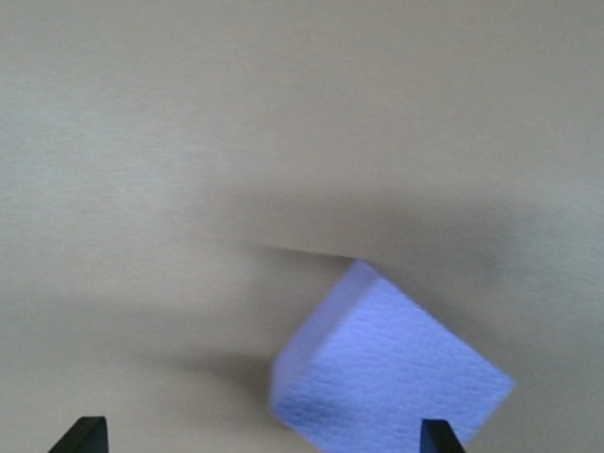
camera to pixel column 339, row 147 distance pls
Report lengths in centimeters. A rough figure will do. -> 23
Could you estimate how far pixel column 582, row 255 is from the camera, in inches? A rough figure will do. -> 9
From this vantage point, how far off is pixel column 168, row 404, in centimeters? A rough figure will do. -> 23
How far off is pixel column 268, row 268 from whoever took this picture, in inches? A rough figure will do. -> 9
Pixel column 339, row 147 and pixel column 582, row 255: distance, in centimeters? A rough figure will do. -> 12
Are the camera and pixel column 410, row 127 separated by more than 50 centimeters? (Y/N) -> N.
